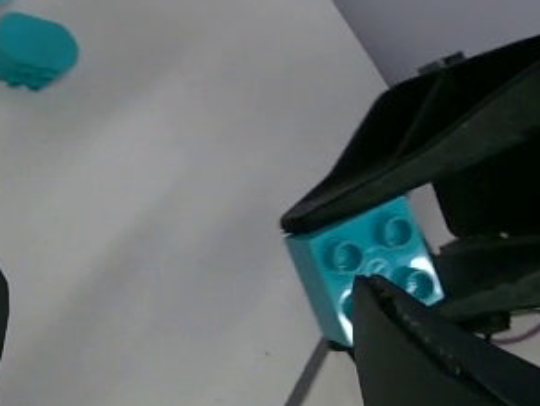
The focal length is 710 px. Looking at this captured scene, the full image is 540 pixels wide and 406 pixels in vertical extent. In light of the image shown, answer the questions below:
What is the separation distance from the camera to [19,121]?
1.593ft

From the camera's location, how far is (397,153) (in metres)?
0.21

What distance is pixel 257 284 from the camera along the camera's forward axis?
0.61 metres

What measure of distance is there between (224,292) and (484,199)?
1.177 feet

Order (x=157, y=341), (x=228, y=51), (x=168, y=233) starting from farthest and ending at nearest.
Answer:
(x=228, y=51)
(x=168, y=233)
(x=157, y=341)

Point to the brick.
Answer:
(375,268)

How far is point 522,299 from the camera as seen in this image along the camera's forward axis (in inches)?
8.20

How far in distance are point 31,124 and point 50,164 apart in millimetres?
31

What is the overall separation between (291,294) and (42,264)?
0.25 m

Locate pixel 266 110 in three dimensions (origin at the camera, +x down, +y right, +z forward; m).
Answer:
(-0.090, -0.005, 0.692)

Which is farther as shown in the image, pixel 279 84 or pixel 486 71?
pixel 279 84

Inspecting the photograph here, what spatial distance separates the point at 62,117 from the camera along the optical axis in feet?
1.68

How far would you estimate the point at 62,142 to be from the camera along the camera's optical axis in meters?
0.51

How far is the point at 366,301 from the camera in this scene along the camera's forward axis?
141 millimetres

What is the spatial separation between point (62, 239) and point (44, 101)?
104mm

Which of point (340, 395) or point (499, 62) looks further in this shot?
point (340, 395)

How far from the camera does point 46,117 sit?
50.2 cm

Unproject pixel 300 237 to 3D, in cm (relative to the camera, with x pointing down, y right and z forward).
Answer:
(0.9, 0.8, 19.7)
